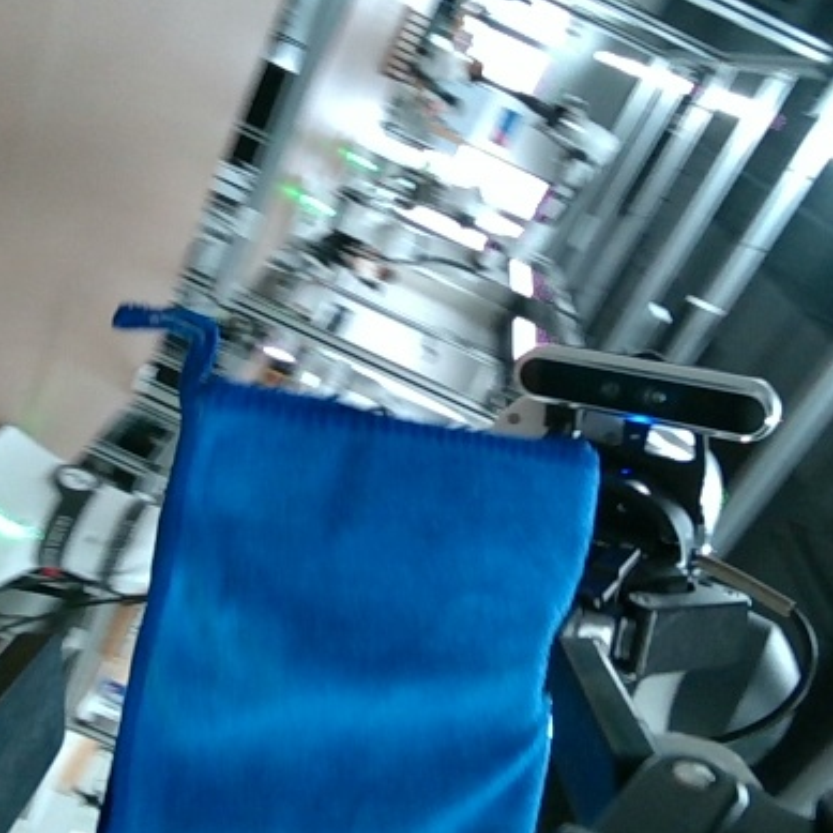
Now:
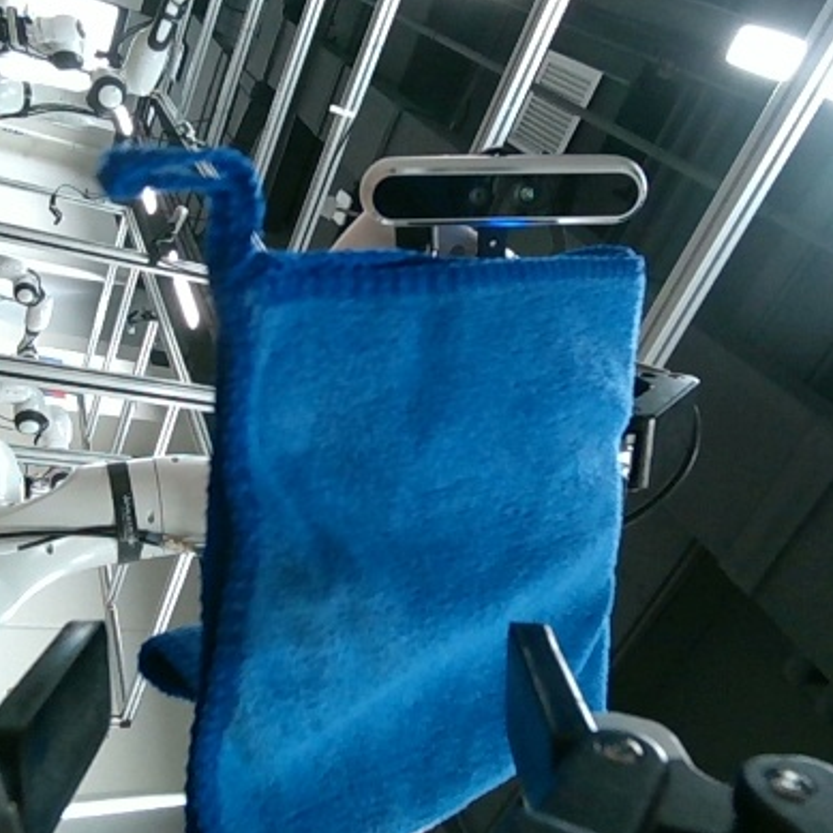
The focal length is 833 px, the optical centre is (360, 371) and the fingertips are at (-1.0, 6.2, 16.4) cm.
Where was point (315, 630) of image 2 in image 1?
[213, 636]
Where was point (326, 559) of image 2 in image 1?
[227, 589]
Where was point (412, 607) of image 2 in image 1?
[296, 652]
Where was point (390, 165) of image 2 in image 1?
[542, 349]
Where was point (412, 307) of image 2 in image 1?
[334, 436]
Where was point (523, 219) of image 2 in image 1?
[653, 418]
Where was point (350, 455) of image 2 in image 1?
[271, 526]
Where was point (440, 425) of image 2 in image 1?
[347, 526]
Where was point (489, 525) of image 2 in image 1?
[385, 619]
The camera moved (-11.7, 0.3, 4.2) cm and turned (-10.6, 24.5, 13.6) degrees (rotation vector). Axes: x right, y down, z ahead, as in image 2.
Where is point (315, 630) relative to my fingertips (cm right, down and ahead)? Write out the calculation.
Match in image 1: (213, 636)
Lens distortion: small
With the camera's turn undone = (213, 636) rotated by (10.6, -24.5, -13.6) degrees = (-128, 579)
Parallax in x = -128 - 315 = -443 px
Pixels from centre = -128 - 360 = -488 px
Depth = (focal length * move right - pixels from centre * move ahead) / parallax = (833 * (-11.7) - (-488) * 4.2) / (-443) = (-9746.1 - (-2049.6)) / (-443) = -7696.5 / (-443) = 17.4 cm
Right of the camera = (x - centre x) * depth / focal length = (315 - 360) * 17.4 / 833 = -0.9 cm
Down from the camera = (y - centre y) * depth / focal length = (630 - 371) * 17.4 / 833 = 5.4 cm
From the fingertips = (right, down, depth) - fingertips = (-0.9, 5.4, 17.4) - (-1.0, 6.2, 16.4) = (0.1, -0.8, 1.0) cm
Is that point where the fingertips would close? maybe
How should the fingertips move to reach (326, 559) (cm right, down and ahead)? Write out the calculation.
Match in image 1: (227, 589)
Lens distortion: small
With the camera's turn undone = (227, 589) rotated by (10.6, -24.5, -13.6) degrees = (-127, 526)
Parallax in x = -127 - 326 = -453 px
Pixels from centre = -127 - 360 = -487 px
Depth = (focal length * move right - pixels from centre * move ahead) / parallax = (833 * (-11.7) - (-487) * 4.2) / (-453) = (-9746.1 - (-2045.4)) / (-453) = -7700.7 / (-453) = 17.0 cm
Right of the camera = (x - centre x) * depth / focal length = (326 - 360) * 17.0 / 833 = -0.7 cm
Down from the camera = (y - centre y) * depth / focal length = (559 - 371) * 17.0 / 833 = 3.8 cm
From the fingertips = (right, down, depth) - fingertips = (-0.7, 3.8, 17.0) - (-1.0, 6.2, 16.4) = (0.3, -2.4, 0.6) cm
Is that point where the fingertips would close? no
